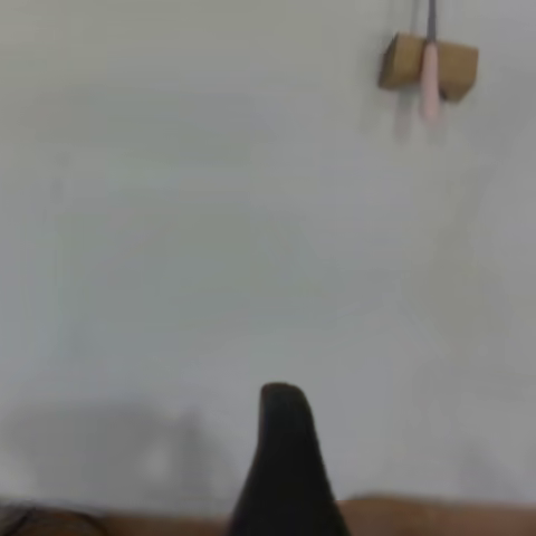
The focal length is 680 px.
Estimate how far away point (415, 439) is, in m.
0.463
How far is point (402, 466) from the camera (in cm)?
45.9
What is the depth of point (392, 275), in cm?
48.8
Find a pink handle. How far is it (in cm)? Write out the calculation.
Location: (430, 64)
Edges: (430, 42), (430, 121)
Apparent size = 121 - 42 = 79 px
Physical size ~ 5.7 cm
Distance = focal length * physical size / apparent size = 680 * 5.7 / 79 = 49.1 cm
